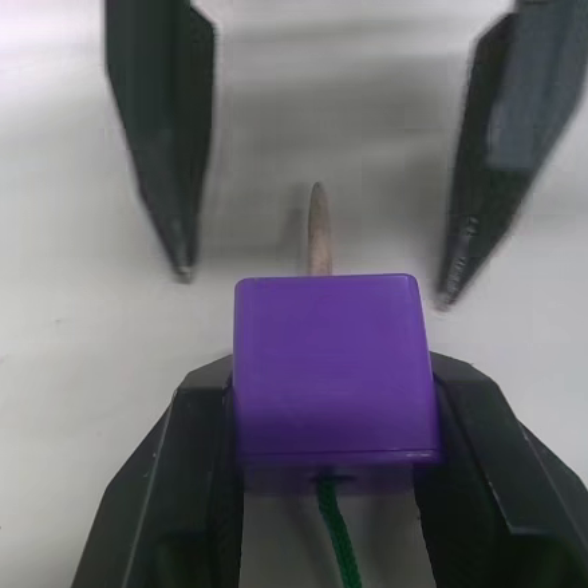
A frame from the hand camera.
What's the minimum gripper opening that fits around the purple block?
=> approximately 28 mm
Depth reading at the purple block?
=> approximately 74 mm
